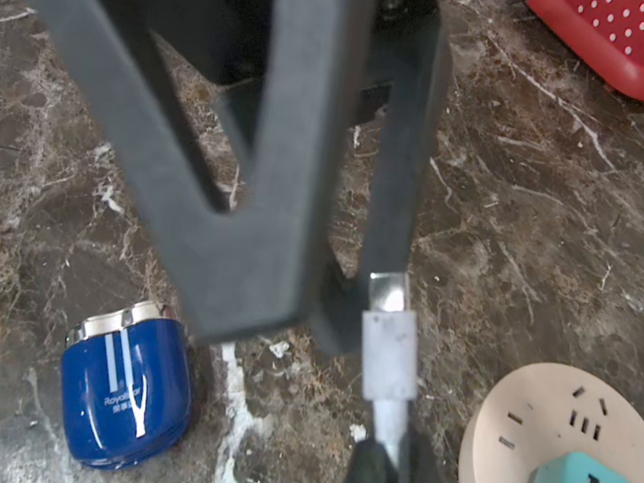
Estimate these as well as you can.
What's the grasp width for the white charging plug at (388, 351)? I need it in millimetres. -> 10 mm
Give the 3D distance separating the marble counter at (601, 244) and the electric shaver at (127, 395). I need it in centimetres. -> 31.8 cm
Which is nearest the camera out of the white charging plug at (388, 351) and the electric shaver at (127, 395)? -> the white charging plug
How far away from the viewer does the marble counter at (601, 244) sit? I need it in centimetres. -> 36.7 cm
